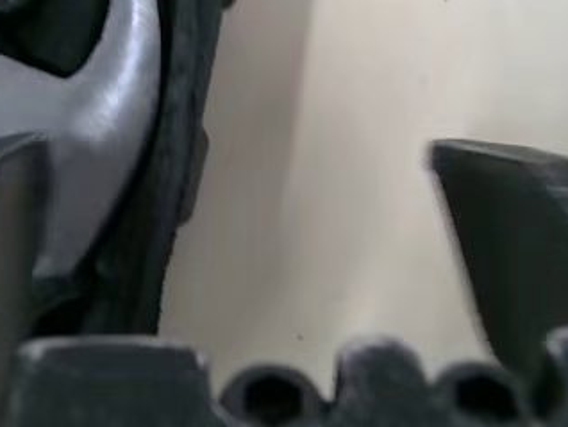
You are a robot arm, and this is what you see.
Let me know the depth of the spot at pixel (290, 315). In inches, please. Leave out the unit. 5.0
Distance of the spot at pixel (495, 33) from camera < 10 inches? Yes
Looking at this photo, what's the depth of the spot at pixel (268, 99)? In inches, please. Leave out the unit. 5.4
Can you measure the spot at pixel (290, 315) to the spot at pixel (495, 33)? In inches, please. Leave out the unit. 2.6
